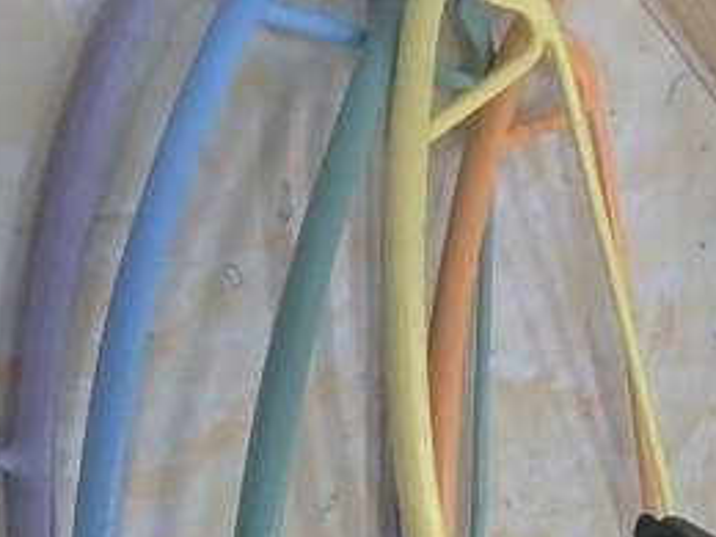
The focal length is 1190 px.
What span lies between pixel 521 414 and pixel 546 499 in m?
0.031

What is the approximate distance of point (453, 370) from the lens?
331 millimetres

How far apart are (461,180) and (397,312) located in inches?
2.48

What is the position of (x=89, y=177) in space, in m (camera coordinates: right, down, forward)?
(-0.060, -0.020, 0.264)

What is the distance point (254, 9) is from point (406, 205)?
5.8cm

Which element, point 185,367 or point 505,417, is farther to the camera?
point 505,417

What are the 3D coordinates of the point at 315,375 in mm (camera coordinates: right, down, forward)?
(-12, 29, 318)

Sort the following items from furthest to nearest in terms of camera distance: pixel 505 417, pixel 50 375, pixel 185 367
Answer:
pixel 505 417, pixel 185 367, pixel 50 375

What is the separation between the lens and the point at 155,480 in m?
0.280

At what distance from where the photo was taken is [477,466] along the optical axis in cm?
35.0

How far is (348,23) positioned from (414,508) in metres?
0.123

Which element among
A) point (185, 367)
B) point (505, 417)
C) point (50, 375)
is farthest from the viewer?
point (505, 417)

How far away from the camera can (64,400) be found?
10.42 inches

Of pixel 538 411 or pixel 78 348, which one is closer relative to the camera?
pixel 78 348

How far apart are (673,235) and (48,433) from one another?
0.844ft

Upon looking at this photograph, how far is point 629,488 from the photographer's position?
411mm

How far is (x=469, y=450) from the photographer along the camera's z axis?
1.160 feet

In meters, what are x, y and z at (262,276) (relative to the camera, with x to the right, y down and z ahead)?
(-0.025, 0.003, 0.306)

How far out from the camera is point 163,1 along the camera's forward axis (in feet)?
0.950

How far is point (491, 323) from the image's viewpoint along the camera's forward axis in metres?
0.365

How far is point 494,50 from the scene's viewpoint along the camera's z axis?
14.53 inches

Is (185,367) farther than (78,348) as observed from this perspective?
Yes

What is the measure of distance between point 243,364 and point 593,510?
15.5cm
